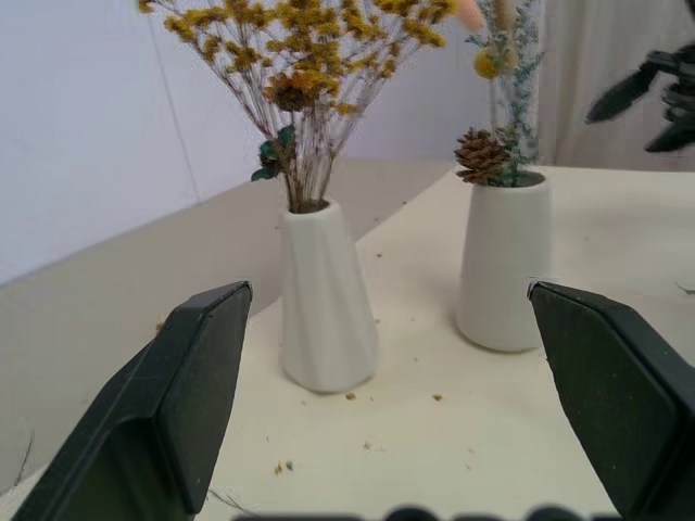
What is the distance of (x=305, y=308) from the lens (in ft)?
0.974

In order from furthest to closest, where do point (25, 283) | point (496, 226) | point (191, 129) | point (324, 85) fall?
point (191, 129)
point (25, 283)
point (496, 226)
point (324, 85)

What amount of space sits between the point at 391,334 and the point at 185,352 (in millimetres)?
322

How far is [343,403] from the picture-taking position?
0.316 m

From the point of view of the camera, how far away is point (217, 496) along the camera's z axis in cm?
25.7

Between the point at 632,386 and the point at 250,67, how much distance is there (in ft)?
0.794

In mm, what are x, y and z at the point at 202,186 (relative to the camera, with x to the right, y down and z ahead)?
(-274, -145, 797)

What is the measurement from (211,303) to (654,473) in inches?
3.08

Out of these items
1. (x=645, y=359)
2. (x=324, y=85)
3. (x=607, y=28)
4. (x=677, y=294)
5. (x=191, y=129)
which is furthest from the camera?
(x=607, y=28)

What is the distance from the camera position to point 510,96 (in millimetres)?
286

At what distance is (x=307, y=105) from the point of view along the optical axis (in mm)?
254

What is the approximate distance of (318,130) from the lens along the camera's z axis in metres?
0.274

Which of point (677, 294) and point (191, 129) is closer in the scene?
point (677, 294)

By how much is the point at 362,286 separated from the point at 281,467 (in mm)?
131

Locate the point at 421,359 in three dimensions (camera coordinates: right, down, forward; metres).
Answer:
(0.058, 0.078, 0.347)

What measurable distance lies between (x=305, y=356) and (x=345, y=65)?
202 mm

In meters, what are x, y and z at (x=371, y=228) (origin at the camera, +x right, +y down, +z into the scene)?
(0.031, -0.049, 0.591)

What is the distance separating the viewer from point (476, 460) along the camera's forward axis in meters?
0.261

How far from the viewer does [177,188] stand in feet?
2.474

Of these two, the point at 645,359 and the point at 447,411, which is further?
the point at 447,411

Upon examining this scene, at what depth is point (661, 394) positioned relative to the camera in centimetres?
6.1

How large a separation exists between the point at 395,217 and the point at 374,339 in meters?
0.310

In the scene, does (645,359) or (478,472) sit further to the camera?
(478,472)
